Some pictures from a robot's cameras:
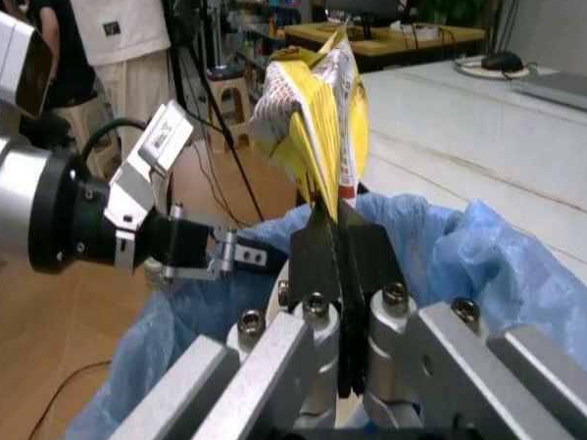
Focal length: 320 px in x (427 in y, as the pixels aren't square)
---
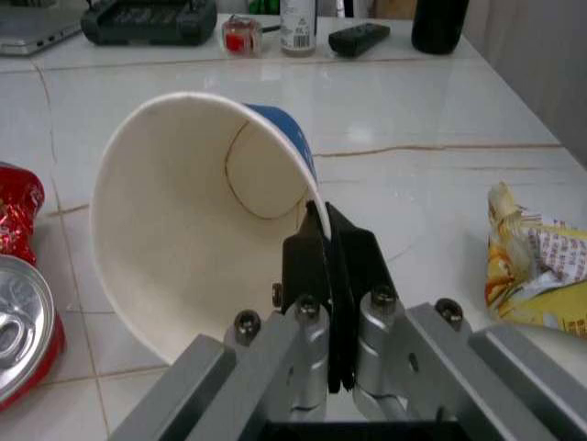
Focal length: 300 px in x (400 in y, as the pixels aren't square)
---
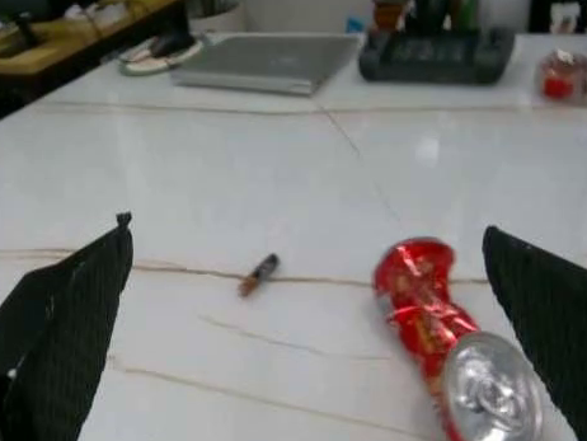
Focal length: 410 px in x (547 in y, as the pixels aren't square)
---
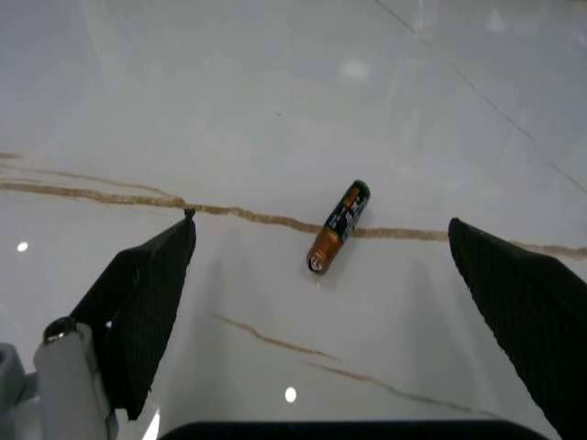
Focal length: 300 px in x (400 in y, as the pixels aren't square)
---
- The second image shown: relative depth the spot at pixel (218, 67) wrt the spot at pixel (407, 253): 0.7 feet
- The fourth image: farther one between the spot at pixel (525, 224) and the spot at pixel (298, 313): the spot at pixel (525, 224)
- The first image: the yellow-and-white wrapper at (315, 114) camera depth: 0.4 feet
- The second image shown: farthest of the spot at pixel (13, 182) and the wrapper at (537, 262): the spot at pixel (13, 182)
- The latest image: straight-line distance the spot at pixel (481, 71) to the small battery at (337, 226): 0.6 feet
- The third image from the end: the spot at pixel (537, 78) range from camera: 3.5 feet
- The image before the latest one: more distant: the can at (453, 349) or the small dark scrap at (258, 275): the small dark scrap
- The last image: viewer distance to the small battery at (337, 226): 0.4 feet
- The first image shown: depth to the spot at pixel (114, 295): 4.8 feet
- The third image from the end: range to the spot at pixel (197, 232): 0.6 feet
